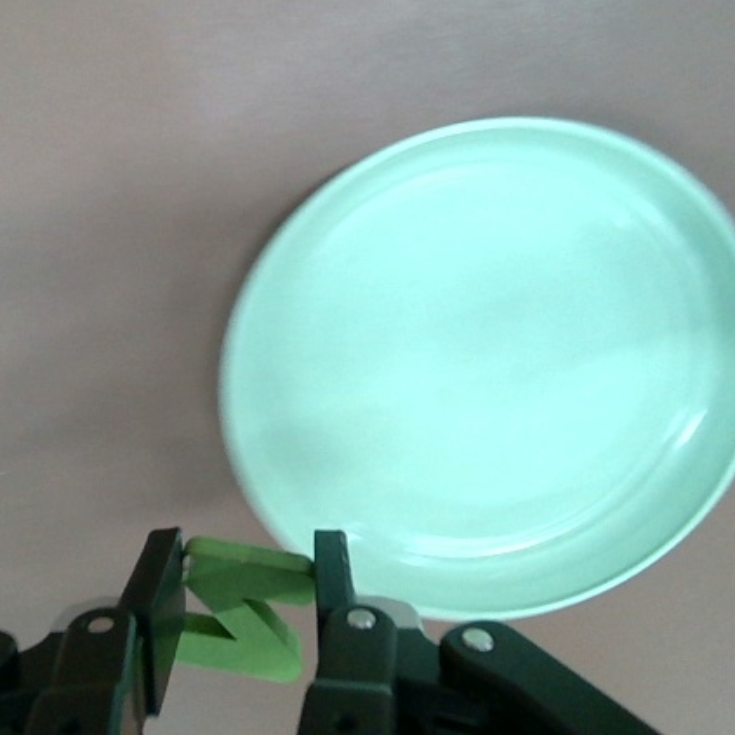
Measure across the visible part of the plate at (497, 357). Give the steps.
Actual size ≈ 19.4 cm
Edge pixels: (278, 232), (717, 497)
Size in the image = sqrt((717 - 278)^2 + (497 - 232)^2) = 513 px
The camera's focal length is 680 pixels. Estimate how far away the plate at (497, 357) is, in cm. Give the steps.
Distance = focal length * actual size / size in the image = 680 * 19.4 / 513 = 25.7 cm
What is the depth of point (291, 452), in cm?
27.4
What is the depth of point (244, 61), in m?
0.24
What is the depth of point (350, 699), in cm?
8.9
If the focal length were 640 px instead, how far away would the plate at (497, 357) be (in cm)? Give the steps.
Distance = focal length * actual size / size in the image = 640 * 19.4 / 513 = 24.2 cm
